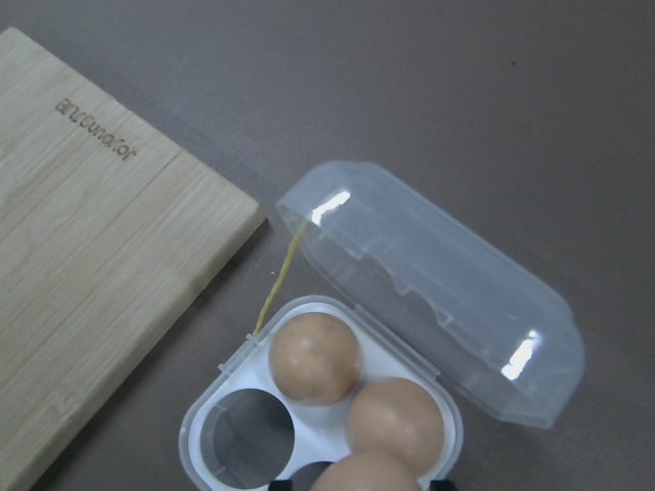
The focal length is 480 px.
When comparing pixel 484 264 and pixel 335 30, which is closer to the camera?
pixel 484 264

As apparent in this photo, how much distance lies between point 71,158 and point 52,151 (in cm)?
1.4

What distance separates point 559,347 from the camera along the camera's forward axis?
12.3 cm

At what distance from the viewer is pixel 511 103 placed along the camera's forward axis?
0.307 metres

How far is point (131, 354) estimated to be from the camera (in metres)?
0.250

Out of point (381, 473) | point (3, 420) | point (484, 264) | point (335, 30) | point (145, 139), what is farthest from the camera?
point (335, 30)

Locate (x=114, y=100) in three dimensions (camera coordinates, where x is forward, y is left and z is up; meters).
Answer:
(0.309, 0.139, 0.096)

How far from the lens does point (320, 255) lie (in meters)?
0.216

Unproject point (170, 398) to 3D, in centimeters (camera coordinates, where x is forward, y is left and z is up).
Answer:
(25.5, 8.4, -8.0)

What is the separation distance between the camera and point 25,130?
305 mm

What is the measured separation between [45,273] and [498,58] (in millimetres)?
313

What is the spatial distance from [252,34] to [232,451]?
277mm

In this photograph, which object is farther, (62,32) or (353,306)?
(62,32)

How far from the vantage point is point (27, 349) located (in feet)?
0.828

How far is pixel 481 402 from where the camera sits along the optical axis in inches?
9.49

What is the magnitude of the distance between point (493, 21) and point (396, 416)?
28.2 centimetres

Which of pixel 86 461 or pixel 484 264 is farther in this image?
pixel 86 461

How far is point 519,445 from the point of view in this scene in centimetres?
23.5

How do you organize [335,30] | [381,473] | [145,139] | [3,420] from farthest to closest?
[335,30]
[145,139]
[3,420]
[381,473]

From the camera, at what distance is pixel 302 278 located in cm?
27.4

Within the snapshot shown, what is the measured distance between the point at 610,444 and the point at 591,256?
0.099 metres

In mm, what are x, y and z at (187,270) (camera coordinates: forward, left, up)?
(263, 77, -12)

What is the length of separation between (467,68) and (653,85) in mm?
118
